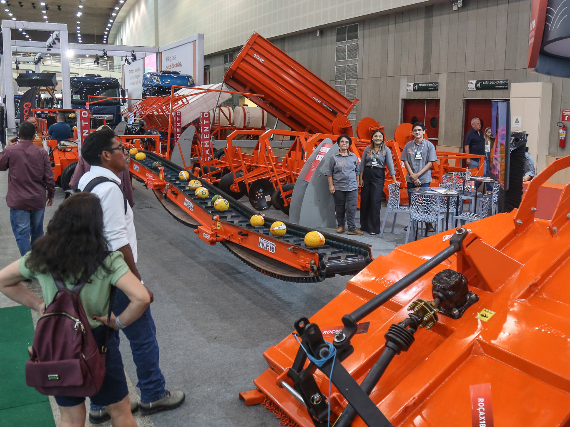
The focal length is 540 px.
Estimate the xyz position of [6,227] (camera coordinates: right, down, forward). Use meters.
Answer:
(-4.30, 0.22, 8.48)

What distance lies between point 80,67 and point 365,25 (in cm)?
3199

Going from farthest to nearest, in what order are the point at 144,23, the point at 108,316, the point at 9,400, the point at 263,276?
the point at 144,23, the point at 263,276, the point at 9,400, the point at 108,316

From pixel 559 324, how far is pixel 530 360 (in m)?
0.26

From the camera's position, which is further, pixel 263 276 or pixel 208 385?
pixel 263 276

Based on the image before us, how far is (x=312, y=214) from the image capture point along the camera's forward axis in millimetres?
8147

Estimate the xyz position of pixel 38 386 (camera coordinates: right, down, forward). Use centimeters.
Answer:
(-98, 69, 217)

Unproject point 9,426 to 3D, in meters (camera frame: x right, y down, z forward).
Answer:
(-1.60, 1.25, 3.17)

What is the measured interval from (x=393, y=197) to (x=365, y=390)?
5.76 metres

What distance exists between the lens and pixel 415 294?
3.07 metres

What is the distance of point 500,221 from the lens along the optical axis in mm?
3223

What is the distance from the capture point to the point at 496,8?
36.3 ft

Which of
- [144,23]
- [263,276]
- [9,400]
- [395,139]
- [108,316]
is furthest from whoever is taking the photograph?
[144,23]

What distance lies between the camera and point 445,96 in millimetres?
12493

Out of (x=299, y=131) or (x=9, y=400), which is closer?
(x=9, y=400)

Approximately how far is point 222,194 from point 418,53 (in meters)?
8.76

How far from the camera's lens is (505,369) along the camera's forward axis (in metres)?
2.35

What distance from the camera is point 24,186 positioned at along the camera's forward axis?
5480 millimetres

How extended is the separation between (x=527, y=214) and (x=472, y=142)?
854 cm

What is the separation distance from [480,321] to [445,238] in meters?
0.91

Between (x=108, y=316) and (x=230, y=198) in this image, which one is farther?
(x=230, y=198)

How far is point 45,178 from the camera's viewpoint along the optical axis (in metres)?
5.61

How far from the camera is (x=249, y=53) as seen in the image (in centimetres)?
1124
